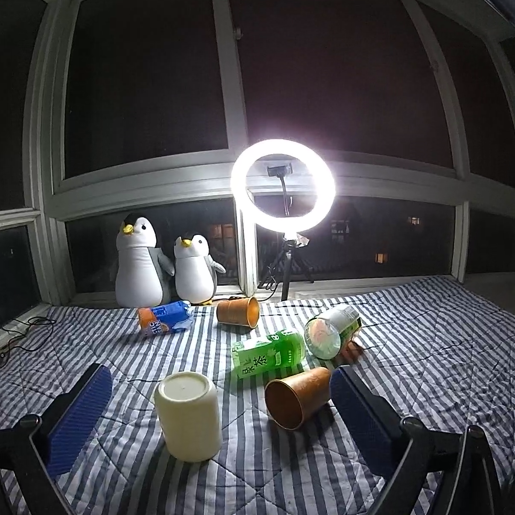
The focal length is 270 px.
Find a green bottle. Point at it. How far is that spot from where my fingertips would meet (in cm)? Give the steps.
Where the fingertips would meet: pixel (222, 363), depth ≈ 12.9 cm
Green bottle: pixel (268, 352), depth ≈ 42.8 cm
Forward = object depth - fingertip depth = 42.8 - 12.9 = 29.9 cm
Right of the fingertips ≈ 7.9 cm
Down from the fingertips ≈ 6.8 cm
Total distance = √(forward² + right² + down²) = √(29.9² + 7.9² + 6.8²) = 31.7 cm
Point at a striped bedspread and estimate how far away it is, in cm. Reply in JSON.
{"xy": [432, 370], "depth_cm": 35.4}
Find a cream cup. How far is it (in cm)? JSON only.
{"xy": [188, 416], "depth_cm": 25.8}
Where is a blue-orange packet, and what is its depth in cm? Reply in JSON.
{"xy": [165, 318], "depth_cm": 59.7}
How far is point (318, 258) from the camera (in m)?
0.861
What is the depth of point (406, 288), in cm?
66.6
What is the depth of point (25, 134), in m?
0.657
